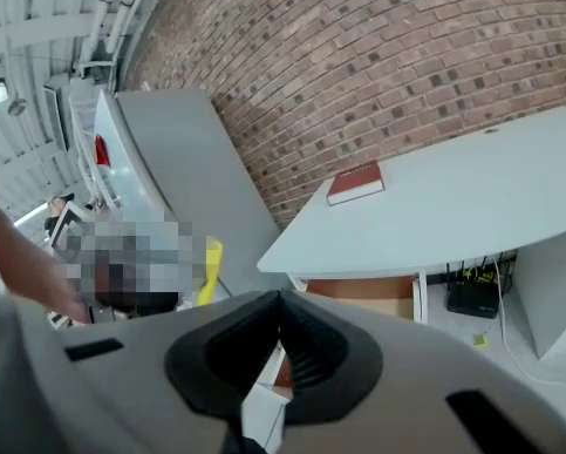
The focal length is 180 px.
Query: Please tell me the depth of pixel (386,131) as seen from the camera. [cm] Leave out the unit.
Result: 60.3
Query: Is pixel (168,290) farther from the camera than pixel (315,197), or is it the other way around?
Result: pixel (315,197)
Query: quick q: pixel (349,52) under 25 centimetres from the cam?
Result: No
Query: i need the depth for pixel (375,269)
[cm] Leave out the unit.
Result: 26.0
Query: Report the depth value at pixel (217,291). [cm] Leave out the unit.
Result: 72.0
Query: How far away from the viewer does pixel (133,120) sit? [cm] Leave out the unit.
Result: 48.5
Query: Please determine how far apart pixel (168,290) and pixel (133,120) are. [cm] Leave out the unit.
Result: 72.6
